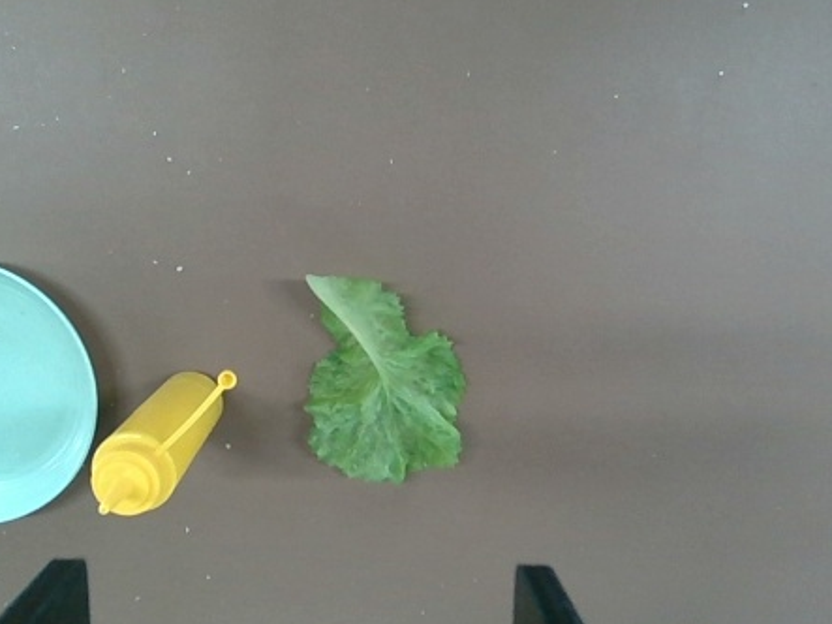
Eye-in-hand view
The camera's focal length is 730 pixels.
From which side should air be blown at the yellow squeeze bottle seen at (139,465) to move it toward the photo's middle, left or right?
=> Left.
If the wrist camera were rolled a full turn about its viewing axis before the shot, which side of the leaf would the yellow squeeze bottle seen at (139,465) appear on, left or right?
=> Left.
